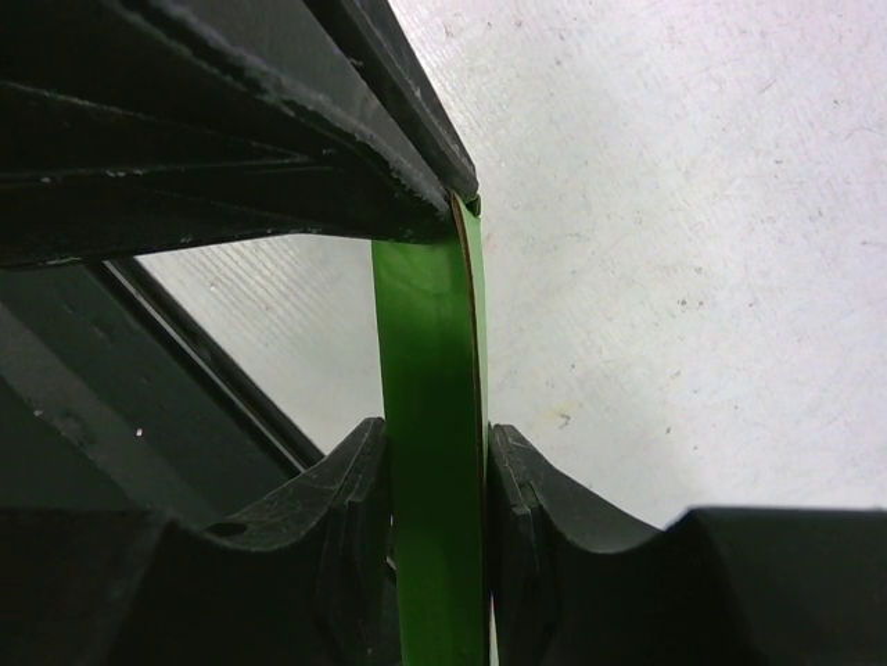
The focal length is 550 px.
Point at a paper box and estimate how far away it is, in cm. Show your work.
Pixel: (430, 319)
Endpoints: (387, 436), (488, 431)
Apparent size = sqrt((488 - 387)^2 + (436 - 431)^2) = 101 px
Actual size ≈ 2.3 cm
Distance from the camera = focal length * actual size / apparent size = 550 * 2.3 / 101 = 12.5 cm
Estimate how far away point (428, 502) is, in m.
0.126
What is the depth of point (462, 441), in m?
0.120
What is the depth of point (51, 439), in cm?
24.8
